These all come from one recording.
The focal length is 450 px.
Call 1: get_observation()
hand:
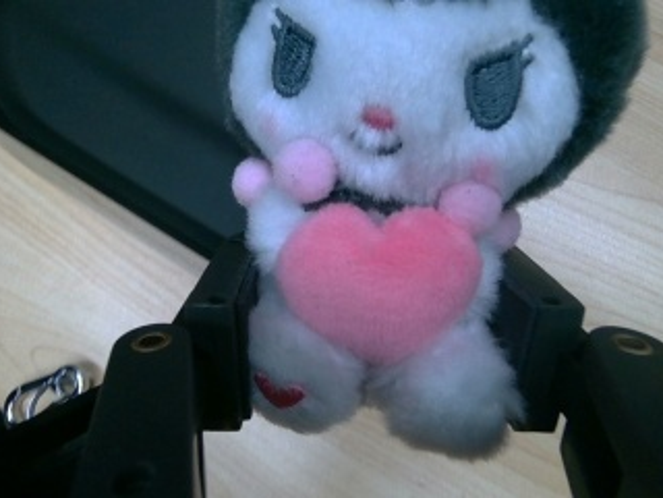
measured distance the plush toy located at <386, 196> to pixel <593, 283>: 17.3 centimeters.
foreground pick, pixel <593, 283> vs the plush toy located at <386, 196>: The plush toy located at <386, 196>.
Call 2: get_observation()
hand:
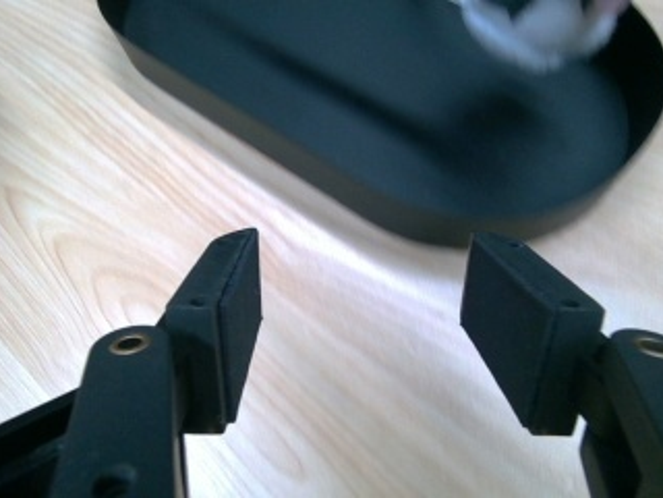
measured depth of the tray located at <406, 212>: 17.2 centimeters.
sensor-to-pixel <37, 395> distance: 17.9 centimeters.
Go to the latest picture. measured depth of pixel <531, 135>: 20.7 centimeters.
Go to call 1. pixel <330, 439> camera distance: 21.2 centimeters.
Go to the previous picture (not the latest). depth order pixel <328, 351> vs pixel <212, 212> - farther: Pixel <212, 212>.
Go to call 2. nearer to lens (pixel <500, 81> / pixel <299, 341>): Pixel <299, 341>.
